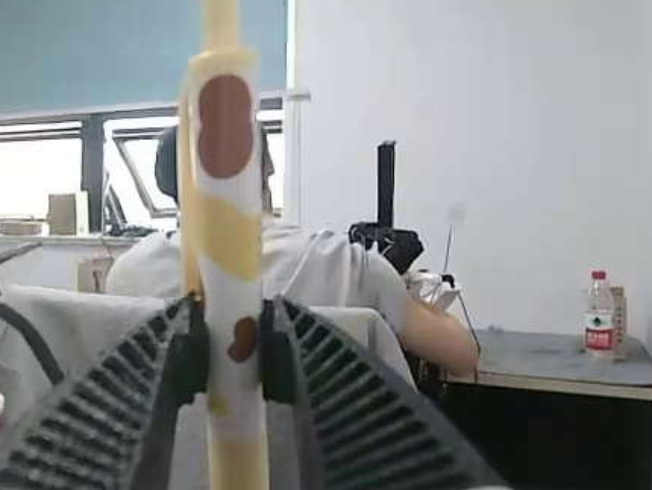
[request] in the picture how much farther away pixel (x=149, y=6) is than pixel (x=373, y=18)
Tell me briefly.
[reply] The difference in camera distance, pixel (x=149, y=6) minus pixel (x=373, y=18), is 0.31 metres.
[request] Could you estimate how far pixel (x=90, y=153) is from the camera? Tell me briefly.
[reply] Measured from the camera, pixel (x=90, y=153) is 2.42 metres away.
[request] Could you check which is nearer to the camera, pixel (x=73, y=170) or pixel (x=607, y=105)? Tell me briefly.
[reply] In the depth comparison of pixel (x=73, y=170) and pixel (x=607, y=105), the closer one is pixel (x=607, y=105).
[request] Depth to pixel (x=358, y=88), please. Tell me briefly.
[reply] In this image, the depth of pixel (x=358, y=88) is roughly 1.97 metres.
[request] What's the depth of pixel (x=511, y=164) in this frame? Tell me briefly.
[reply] The distance from the camera to pixel (x=511, y=164) is 1.82 metres.
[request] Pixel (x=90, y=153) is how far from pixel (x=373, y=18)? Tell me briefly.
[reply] Taking depth into account, pixel (x=373, y=18) and pixel (x=90, y=153) are 1.15 metres apart.
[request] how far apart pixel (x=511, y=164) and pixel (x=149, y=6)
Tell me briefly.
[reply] The estimated distance from pixel (x=149, y=6) to pixel (x=511, y=164) is 1.31 metres.
